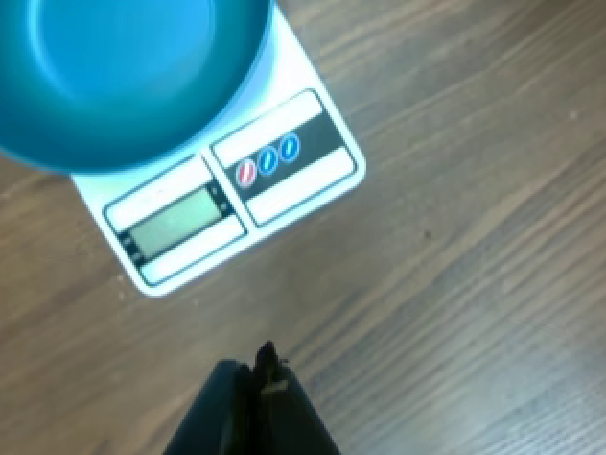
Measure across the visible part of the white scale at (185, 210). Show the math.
Real size ~ 15.1 cm
Edges: (100, 225), (327, 92)
Size in the image = sqrt((327 - 100)**2 + (225 - 92)**2) = 263 px
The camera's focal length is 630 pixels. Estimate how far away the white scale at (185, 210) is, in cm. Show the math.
Distance = focal length * real size / size in the image = 630 * 15.1 / 263 = 36.2 cm
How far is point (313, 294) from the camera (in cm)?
37.4
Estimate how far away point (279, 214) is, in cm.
35.9
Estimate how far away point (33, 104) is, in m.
0.327
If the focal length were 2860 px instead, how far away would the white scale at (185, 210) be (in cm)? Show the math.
Distance = focal length * real size / size in the image = 2860 * 15.1 / 263 = 164.2 cm
